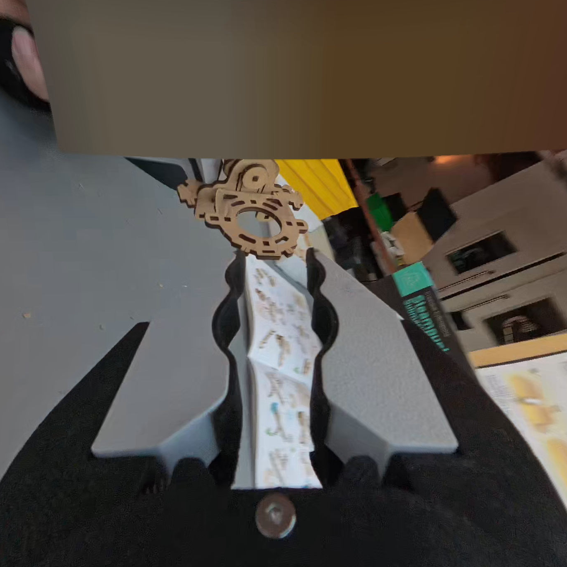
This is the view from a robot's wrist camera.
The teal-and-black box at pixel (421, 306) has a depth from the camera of 43 centimetres.
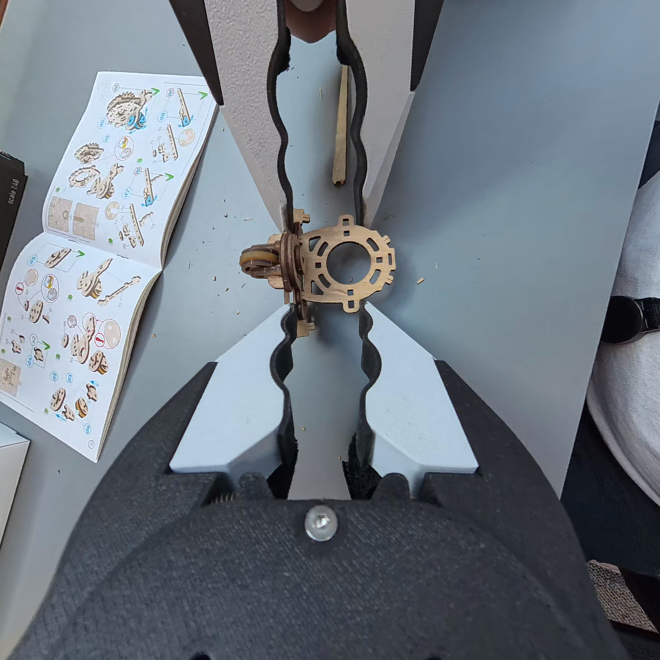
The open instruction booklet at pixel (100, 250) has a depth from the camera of 23 centimetres.
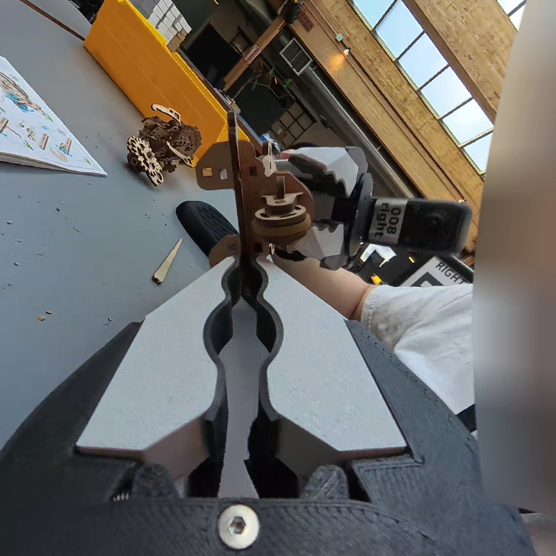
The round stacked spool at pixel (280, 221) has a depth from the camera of 13 centimetres.
